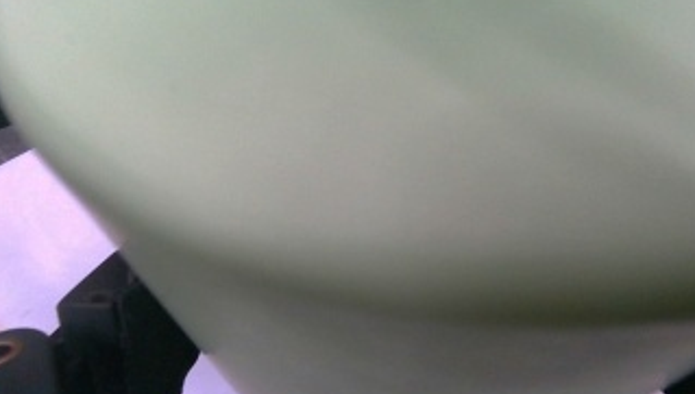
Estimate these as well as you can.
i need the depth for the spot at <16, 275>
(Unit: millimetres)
roughly 344 mm
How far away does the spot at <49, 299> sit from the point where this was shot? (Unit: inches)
roughly 13.1 in
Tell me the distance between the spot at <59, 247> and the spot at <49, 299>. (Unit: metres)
roughly 0.044 m
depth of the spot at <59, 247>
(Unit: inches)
roughly 14.1 in
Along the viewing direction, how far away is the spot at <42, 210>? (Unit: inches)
roughly 15.0 in
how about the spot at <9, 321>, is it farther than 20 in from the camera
no
